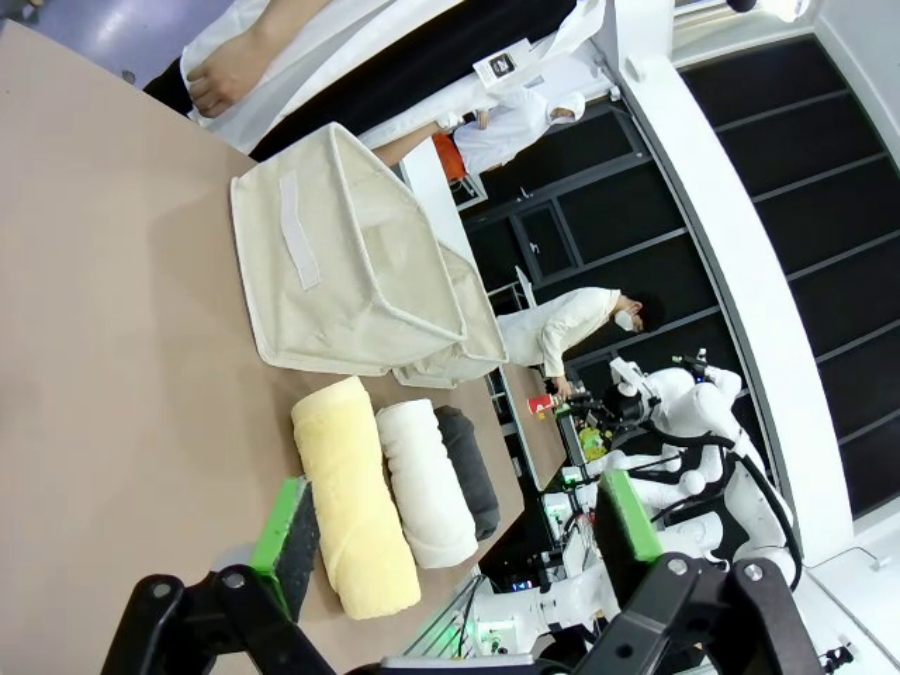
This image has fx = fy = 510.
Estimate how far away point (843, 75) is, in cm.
352.3
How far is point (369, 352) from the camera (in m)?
0.553
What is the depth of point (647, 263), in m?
4.474
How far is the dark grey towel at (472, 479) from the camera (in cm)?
78.2
